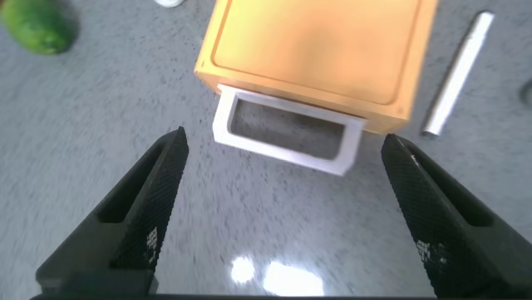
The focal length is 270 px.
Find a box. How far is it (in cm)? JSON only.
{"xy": [320, 46], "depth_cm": 24.1}
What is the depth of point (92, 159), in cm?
34.3
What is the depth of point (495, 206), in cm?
27.5
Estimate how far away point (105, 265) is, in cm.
6.3
